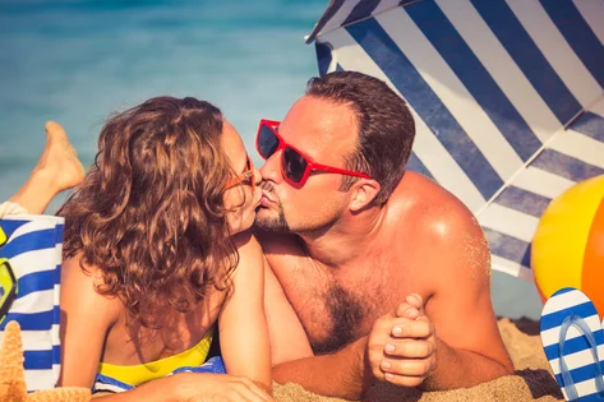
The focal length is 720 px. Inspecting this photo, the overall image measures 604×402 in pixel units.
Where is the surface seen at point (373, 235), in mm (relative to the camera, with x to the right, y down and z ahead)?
(365, 176, 3680)

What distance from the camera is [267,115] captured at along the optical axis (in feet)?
39.7

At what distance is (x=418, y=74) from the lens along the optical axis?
4663 millimetres

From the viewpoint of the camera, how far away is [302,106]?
3.57 m

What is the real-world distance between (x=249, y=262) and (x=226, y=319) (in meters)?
0.28

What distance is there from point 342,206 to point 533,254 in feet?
5.51

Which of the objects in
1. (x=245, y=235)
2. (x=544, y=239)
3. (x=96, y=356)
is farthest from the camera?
(x=544, y=239)

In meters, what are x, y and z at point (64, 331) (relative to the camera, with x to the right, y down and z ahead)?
(-0.91, 0.50, 2.70)

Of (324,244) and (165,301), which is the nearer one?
(165,301)

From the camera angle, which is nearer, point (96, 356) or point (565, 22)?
point (96, 356)

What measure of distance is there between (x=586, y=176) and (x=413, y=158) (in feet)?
4.24

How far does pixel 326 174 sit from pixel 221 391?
1.17 meters

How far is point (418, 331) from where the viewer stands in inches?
105

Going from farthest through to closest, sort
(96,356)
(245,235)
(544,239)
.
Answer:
(544,239) > (245,235) > (96,356)

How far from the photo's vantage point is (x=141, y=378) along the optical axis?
322cm

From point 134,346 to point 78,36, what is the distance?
1159cm

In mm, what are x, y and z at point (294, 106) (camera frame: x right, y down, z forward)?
(-39, -477, 3619)

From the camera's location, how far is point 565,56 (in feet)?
15.8

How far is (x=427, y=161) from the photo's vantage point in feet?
15.7

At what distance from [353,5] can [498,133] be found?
1.43 m

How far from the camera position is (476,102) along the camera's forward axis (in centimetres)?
480

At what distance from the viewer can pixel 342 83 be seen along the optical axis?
11.8ft

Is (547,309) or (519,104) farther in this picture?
(519,104)
